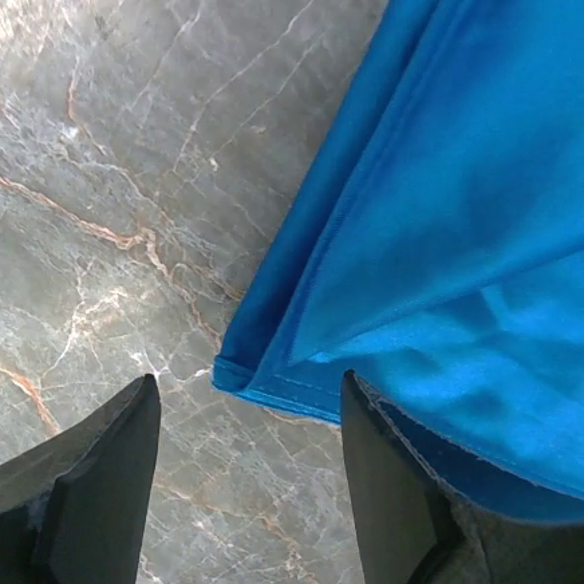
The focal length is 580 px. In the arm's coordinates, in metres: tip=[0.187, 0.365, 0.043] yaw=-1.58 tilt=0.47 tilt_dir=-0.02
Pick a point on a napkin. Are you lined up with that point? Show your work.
Napkin: pixel (561, 201)
Where the gripper would land: (249, 365)
Gap right in the picture ≈ 0.080 m
Gap up in the picture ≈ 0.045 m
Picture right, in the arm's axes = (cos(yaw), sin(yaw)) = (cos(-1.58), sin(-1.58)) = (-0.009, -1.000)
Picture up, in the arm's axes = (-sin(yaw), cos(yaw)) = (1.000, -0.009)
Move = gap right * picture right + gap up * picture up = 0.080 * (-0.009, -1.000) + 0.045 * (1.000, -0.009) = (0.044, -0.080) m
New position = tip + move = (0.187, 0.365) + (0.044, -0.080) = (0.231, 0.285) m
Length of the move = sqrt(0.044^2 + (-0.080)^2) = 0.091 m
Lined up (within 0.02 m)? 0.091 >= 0.02, so no
